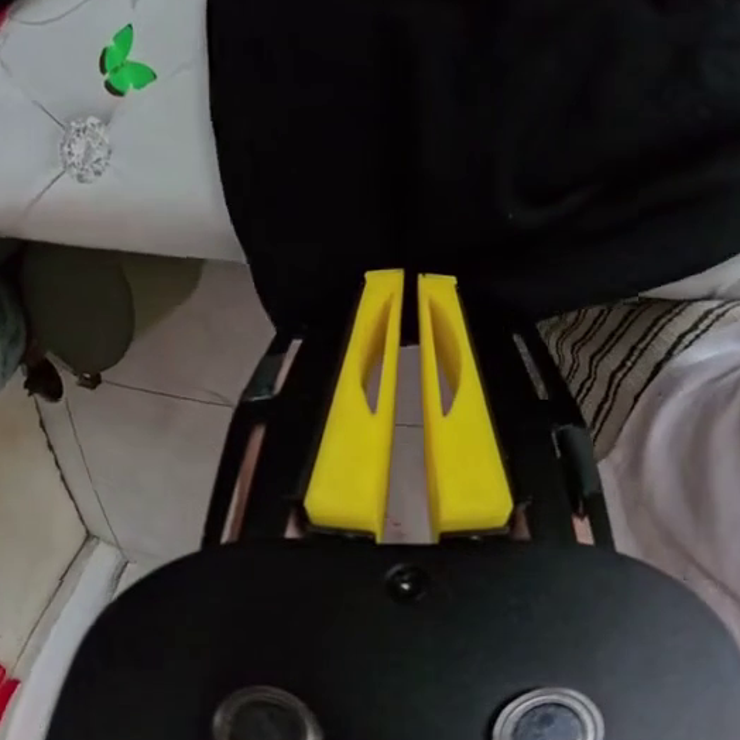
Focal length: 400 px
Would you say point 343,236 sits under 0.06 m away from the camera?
no
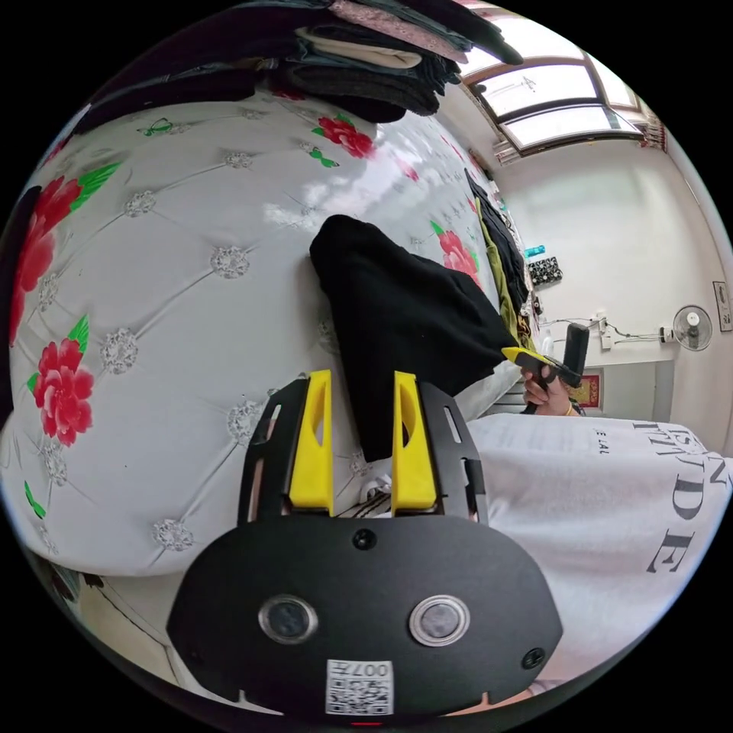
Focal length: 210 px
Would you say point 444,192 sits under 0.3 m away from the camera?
no
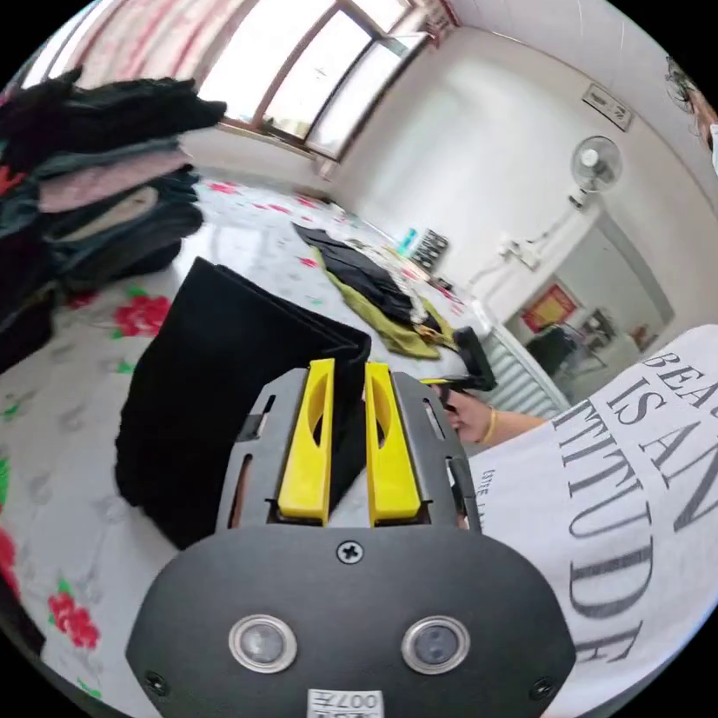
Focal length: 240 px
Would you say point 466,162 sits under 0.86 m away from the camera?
no
